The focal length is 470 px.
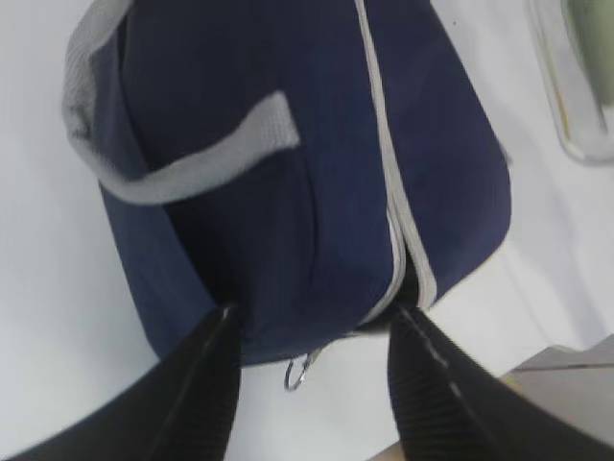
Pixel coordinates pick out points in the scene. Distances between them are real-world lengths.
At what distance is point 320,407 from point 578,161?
47.9cm

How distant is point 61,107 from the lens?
33.8 centimetres

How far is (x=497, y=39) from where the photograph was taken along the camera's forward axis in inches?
23.23

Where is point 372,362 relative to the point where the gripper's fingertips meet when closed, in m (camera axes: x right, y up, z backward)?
(0.053, -0.092, -0.276)

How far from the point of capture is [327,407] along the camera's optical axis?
36.6 centimetres

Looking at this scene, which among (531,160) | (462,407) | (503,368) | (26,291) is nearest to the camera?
(462,407)

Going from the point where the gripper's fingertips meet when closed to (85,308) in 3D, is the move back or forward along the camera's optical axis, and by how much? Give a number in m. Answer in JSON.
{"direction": "forward", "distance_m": 0.186}

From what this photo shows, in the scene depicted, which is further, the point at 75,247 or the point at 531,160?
the point at 531,160

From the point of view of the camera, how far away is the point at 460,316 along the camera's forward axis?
456 millimetres

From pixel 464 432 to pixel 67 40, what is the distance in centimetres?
38.3

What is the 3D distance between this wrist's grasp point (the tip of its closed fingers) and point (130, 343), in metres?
0.23

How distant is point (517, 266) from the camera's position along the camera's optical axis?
514 mm

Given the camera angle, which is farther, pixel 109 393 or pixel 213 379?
pixel 109 393

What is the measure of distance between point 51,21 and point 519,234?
49.1cm

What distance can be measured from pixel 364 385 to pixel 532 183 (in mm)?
338

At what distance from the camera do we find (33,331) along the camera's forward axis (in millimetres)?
289

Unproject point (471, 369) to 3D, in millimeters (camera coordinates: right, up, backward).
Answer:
(30, -28, -87)

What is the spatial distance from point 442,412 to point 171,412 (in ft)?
0.14

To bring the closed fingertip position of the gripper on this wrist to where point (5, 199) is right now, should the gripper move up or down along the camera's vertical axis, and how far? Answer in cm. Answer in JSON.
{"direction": "up", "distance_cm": 4.2}

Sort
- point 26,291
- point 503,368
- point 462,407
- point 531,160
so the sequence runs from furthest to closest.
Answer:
point 531,160
point 503,368
point 26,291
point 462,407

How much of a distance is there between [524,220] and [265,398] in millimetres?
363

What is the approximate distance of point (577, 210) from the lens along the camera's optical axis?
596 millimetres

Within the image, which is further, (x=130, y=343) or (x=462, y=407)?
(x=130, y=343)

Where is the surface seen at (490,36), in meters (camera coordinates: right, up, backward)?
(0.225, 0.218, -0.585)

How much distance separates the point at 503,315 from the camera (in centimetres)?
48.3

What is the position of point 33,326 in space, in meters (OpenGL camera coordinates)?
(-0.167, -0.068, -0.290)

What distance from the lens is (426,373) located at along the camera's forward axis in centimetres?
8.9
